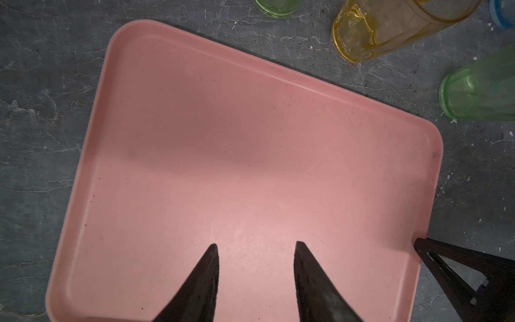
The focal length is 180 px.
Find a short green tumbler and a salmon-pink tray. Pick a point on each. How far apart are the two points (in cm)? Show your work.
Short green tumbler: at (471, 87), depth ≈ 20.7 cm
Salmon-pink tray: at (233, 152), depth ≈ 19.1 cm
Gap in the image plane ≈ 28.0 cm
Depth gap = 20.7 - 19.1 = 1.6 cm
Straight-line distance = sqrt(gap in the image plane^2 + depth gap^2) = sqrt(28.0^2 + 1.6^2) = 28.0 cm
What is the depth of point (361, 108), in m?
0.216
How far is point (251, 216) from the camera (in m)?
0.194
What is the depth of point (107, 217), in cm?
17.1
